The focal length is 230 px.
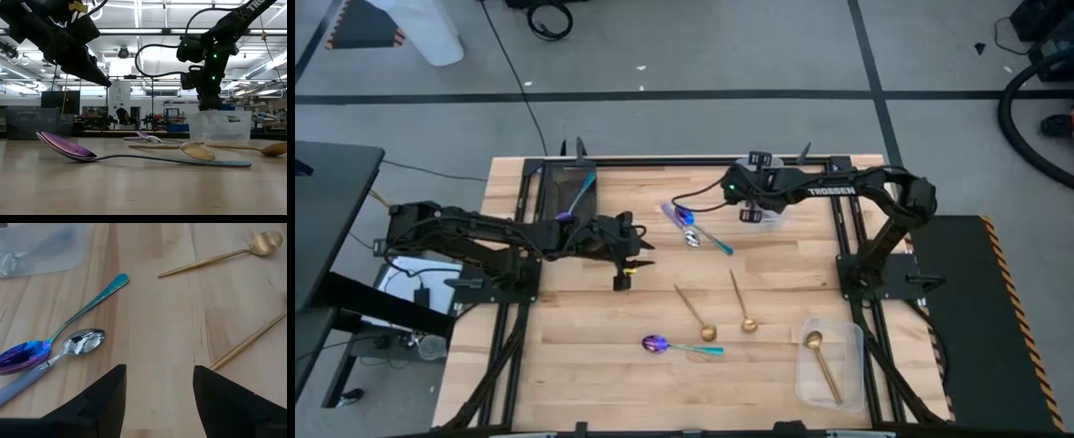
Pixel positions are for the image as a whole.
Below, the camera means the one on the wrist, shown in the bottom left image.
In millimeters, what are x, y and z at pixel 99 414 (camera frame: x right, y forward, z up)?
(-12, 60, -23)

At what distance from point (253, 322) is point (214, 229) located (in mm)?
187

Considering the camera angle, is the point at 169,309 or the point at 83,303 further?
the point at 83,303

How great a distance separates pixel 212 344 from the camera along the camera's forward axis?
25.2cm

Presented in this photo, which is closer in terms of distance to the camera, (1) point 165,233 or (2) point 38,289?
(2) point 38,289

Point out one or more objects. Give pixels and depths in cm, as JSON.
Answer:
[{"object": "lavender-blue handle", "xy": [40, 370], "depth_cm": 25.0}, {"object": "teal handle", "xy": [101, 295], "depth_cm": 31.2}]

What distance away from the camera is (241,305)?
0.277 m

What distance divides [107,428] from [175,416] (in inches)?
6.30

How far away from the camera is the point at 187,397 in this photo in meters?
0.222

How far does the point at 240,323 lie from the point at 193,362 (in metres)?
0.075

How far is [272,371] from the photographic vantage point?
22.6 cm

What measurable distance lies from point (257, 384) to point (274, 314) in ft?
0.302

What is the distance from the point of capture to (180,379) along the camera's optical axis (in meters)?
0.233

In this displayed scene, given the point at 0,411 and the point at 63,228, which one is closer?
the point at 0,411

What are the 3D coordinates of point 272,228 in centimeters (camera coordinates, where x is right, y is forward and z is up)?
(19.9, 35.2, 15.7)

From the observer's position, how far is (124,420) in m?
0.216

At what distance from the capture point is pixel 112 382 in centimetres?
8.2

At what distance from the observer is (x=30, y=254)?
327 mm
